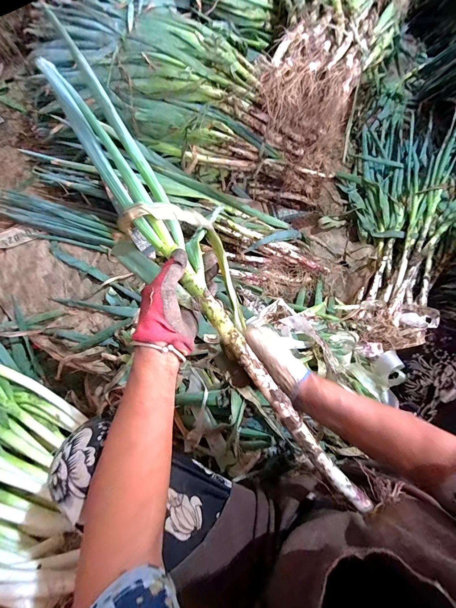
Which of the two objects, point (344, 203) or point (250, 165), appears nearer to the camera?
point (250, 165)

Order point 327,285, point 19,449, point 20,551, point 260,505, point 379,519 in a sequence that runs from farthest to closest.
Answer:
point 327,285 > point 19,449 > point 20,551 > point 260,505 > point 379,519

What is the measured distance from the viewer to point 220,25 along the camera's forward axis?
32.55 inches

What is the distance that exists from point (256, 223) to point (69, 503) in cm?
82.8

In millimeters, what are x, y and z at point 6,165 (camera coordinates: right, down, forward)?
(-816, -512, 1048)

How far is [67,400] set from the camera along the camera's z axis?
720 mm

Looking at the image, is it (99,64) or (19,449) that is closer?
(19,449)

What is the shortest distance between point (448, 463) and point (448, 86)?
1.545m

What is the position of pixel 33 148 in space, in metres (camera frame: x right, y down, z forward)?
(-0.730, -0.587, 1.068)

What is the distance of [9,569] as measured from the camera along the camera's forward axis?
1.611 ft

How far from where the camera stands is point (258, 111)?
0.817m

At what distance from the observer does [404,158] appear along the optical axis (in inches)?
41.67

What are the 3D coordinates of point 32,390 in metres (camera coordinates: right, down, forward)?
(-0.471, 0.208, 0.697)

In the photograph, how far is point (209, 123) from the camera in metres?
0.814

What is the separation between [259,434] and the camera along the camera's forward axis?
0.543 metres

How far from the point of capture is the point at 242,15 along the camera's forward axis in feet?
2.742

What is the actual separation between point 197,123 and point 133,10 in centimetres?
35.9

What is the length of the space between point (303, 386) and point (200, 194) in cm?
71.4

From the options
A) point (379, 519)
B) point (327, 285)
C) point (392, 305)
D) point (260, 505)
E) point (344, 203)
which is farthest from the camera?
point (344, 203)

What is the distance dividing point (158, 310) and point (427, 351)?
0.515 m

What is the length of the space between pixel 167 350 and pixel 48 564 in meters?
0.496

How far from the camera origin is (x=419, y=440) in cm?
32.7

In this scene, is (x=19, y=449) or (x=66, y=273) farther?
(x=66, y=273)
